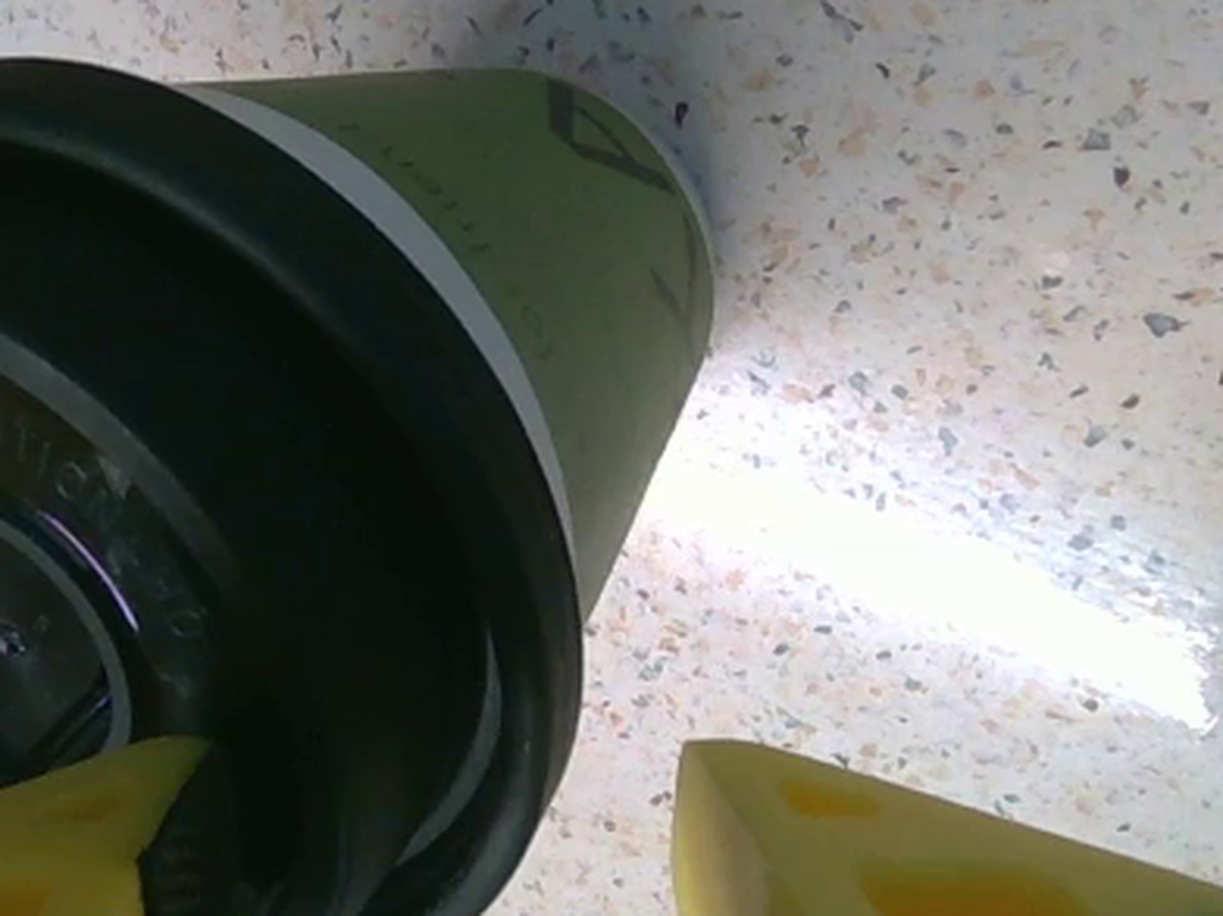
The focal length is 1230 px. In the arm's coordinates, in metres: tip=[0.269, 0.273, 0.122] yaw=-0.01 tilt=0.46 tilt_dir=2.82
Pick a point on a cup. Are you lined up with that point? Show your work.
Cup: at (489, 251)
Spot straight below the gripper: (448, 798)
Gap right in the picture ≈ -0.007 m, ignoring height (the point only appears right of the landing spot because of the viewpoint)
Gap up in the picture ≈ 0.036 m
Picture right, in the arm's axes = (cos(yaw), sin(yaw)) = (cos(-0.01), sin(-0.01)) = (1.000, -0.010)
Picture up, in the arm's axes = (-sin(yaw), cos(yaw)) = (0.010, 1.000)
Move = gap right × picture right + gap up × picture up = -0.007 × (1.000, -0.010) + 0.036 × (0.010, 1.000) = (-0.007, 0.036) m
New position = tip + move = (0.269, 0.273) + (-0.007, 0.036) = (0.262, 0.309) m
Distance to move = √((-0.007)² + 0.036²) = 0.037 m
Lined up (within 0.02 m)? 0.037 ≥ 0.02, so no
